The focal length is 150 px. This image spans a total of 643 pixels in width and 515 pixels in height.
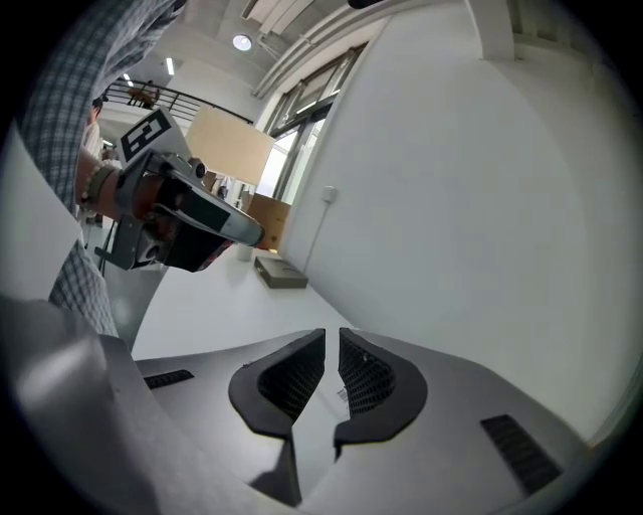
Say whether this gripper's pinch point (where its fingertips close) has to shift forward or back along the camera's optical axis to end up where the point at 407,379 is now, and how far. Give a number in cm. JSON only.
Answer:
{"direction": "back", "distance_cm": 5.8}

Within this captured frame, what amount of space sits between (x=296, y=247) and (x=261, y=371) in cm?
101.2

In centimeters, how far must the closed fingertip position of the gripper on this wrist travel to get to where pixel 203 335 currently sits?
31.8

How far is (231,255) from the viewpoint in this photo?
0.718 meters

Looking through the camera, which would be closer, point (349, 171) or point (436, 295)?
point (436, 295)

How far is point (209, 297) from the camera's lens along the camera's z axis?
369mm

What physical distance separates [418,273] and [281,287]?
535mm

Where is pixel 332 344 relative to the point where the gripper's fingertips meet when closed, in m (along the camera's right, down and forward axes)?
(0.019, 0.189, 0.276)

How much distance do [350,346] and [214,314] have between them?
0.394 m

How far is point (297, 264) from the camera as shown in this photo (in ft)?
3.335

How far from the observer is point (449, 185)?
17.70 inches

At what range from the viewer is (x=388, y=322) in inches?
22.09

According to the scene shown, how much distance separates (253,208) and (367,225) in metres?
0.851

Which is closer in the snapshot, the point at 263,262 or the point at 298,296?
the point at 298,296

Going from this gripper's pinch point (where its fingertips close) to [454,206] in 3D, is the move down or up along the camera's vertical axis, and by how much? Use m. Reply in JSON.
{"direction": "up", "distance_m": 0.233}

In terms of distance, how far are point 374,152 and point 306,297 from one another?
0.793 metres

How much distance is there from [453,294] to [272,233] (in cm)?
124.8

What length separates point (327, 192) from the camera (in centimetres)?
86.6

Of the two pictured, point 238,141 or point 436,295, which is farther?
point 238,141

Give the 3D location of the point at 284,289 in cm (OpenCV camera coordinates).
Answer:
(-17.7, 13.5, 60.7)

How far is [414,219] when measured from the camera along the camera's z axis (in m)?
0.542

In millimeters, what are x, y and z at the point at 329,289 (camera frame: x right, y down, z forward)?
(7, 175, 802)

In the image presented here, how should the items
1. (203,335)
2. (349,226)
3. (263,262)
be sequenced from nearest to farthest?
1. (203,335)
2. (263,262)
3. (349,226)

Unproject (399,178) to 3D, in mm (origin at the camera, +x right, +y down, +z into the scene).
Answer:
(317, -346, 593)

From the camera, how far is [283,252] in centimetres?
114.5

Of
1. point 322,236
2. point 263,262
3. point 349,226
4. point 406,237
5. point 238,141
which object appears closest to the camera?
point 406,237

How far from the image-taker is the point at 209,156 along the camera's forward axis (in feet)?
3.942
